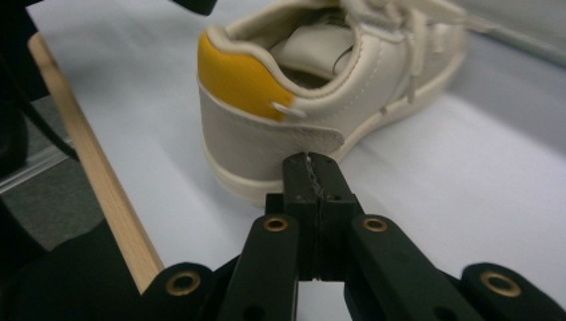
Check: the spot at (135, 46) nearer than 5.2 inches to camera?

no

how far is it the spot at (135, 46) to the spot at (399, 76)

roughly 7.7 inches

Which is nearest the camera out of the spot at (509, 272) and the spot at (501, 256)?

the spot at (509, 272)

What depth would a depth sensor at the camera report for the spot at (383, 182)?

roughly 5.4 inches

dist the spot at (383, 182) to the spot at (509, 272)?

roughly 3.2 inches

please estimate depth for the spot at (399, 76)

roughly 5.2 inches

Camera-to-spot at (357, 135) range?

roughly 5.5 inches

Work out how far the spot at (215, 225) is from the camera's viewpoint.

roughly 5.2 inches

